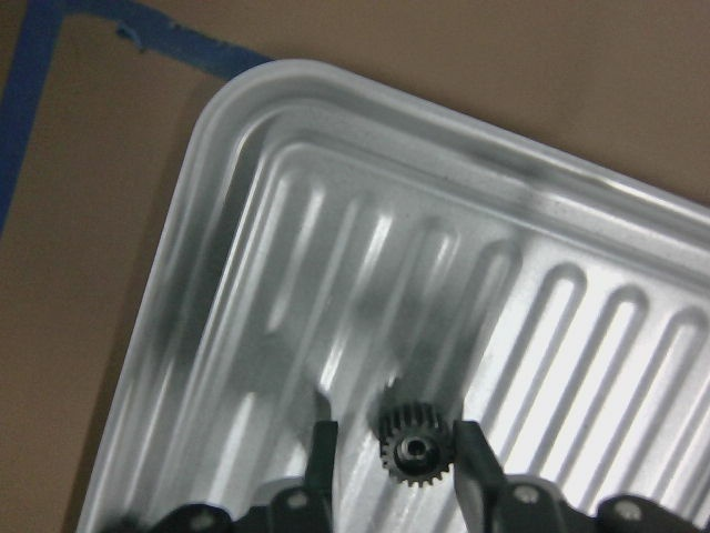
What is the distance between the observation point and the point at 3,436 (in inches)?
6.27

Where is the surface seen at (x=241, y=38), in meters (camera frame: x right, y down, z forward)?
(-0.031, -0.062, 0.140)

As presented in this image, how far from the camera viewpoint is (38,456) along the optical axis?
0.161 meters

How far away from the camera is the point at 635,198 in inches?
5.60

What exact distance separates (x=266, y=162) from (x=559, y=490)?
134 mm

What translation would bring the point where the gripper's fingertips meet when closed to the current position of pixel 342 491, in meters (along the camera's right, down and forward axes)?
(-0.016, 0.012, 0.001)

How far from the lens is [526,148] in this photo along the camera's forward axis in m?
0.139

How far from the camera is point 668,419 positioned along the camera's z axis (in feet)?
0.517

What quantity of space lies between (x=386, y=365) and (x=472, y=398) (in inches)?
1.10

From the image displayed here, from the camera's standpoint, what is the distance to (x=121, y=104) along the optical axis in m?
0.142

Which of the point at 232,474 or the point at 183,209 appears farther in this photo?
the point at 232,474

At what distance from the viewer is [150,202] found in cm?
14.7

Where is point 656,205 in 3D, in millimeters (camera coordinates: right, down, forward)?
(83, -17, 143)

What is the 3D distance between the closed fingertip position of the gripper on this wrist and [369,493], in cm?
1.5

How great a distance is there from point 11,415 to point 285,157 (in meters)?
0.117

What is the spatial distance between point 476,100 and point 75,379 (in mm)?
143

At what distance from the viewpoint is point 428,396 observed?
15.5cm

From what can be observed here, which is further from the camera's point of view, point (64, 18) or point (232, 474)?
point (232, 474)

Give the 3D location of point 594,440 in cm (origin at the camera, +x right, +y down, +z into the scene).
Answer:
(7.3, 5.3, 15.8)

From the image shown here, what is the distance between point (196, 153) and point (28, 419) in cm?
10.1

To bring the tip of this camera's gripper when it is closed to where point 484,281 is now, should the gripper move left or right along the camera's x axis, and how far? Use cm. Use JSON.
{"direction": "right", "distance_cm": 2.5}

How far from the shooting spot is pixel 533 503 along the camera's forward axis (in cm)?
10.9

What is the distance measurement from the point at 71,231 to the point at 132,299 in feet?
0.084

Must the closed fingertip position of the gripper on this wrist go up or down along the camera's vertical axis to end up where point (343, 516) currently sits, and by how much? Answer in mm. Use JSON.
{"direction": "down", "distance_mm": 21}
